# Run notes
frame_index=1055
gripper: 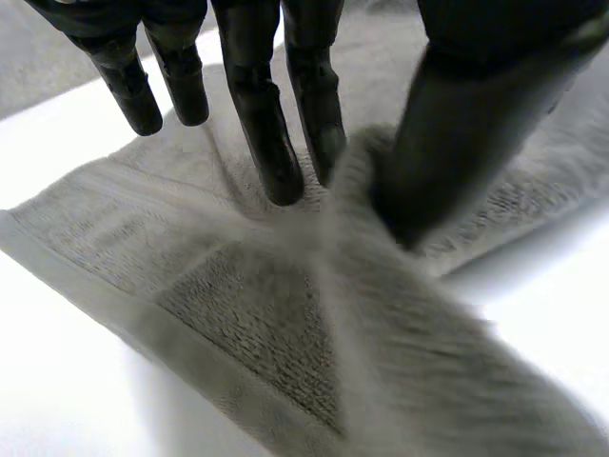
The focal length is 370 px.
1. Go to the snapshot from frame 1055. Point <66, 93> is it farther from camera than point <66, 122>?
yes
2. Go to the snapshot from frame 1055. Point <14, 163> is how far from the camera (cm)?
roughly 44.8 cm
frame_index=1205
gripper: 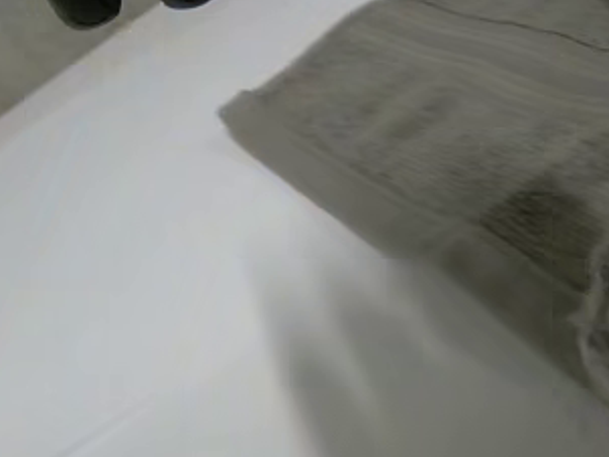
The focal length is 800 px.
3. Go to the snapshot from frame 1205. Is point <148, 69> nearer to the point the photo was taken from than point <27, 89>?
yes
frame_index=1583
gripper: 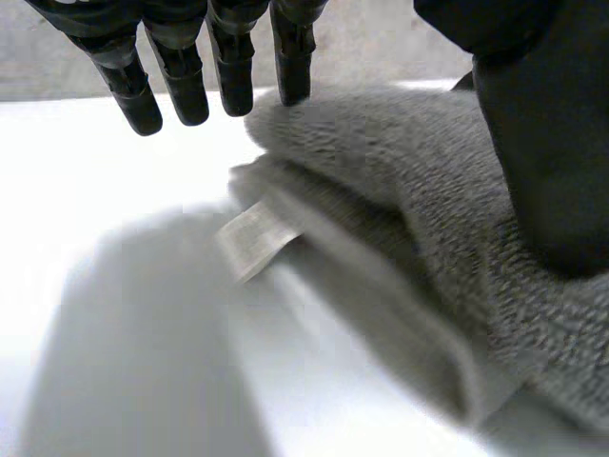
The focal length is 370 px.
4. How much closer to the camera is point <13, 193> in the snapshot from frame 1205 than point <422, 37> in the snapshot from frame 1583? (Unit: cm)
14.8 cm
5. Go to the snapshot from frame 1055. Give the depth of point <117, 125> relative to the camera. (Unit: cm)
roughly 48.0 cm
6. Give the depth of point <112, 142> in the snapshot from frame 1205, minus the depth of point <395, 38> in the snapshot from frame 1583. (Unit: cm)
-16.6 cm
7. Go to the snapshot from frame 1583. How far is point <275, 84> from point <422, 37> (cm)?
roughly 32.9 cm
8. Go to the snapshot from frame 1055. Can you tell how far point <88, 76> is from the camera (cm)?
roughly 61.8 cm
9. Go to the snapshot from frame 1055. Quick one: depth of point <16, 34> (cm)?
roughly 54.1 cm
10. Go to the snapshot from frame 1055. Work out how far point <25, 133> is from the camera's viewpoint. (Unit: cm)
roughly 51.1 cm
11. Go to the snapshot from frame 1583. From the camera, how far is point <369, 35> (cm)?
roughly 69.8 cm
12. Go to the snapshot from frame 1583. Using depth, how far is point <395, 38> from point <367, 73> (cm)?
roughly 8.5 cm
